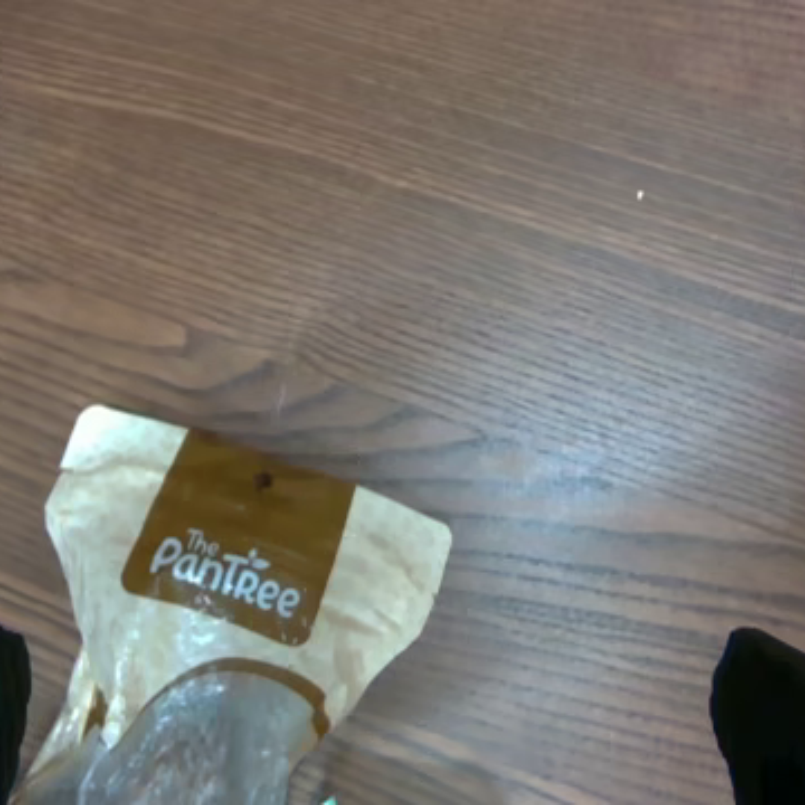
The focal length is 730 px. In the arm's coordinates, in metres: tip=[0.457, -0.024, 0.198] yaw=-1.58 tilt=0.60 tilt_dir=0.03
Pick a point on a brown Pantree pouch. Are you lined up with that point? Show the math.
Brown Pantree pouch: pixel (253, 571)
Where the gripper would land if lowered straight down: (371, 565)
Gap right in the picture ≈ -0.041 m
Gap up in the picture ≈ -0.001 m
Picture right, in the arm's axes = (cos(yaw), sin(yaw)) = (cos(-1.58), sin(-1.58)) = (-0.009, -1.000)
Picture up, in the arm's axes = (-sin(yaw), cos(yaw)) = (1.000, -0.009)
Move = gap right * picture right + gap up * picture up = -0.041 * (-0.009, -1.000) + (-0.001) * (1.000, -0.009) = (-0.001, 0.041) m
Goal = tip + move = (0.457, -0.024) + (-0.001, 0.041) = (0.456, 0.017) m
Distance to move = sqrt((-0.001)^2 + 0.041^2) = 0.041 m
Lined up (within 0.02 m)? 0.041 >= 0.02, so no
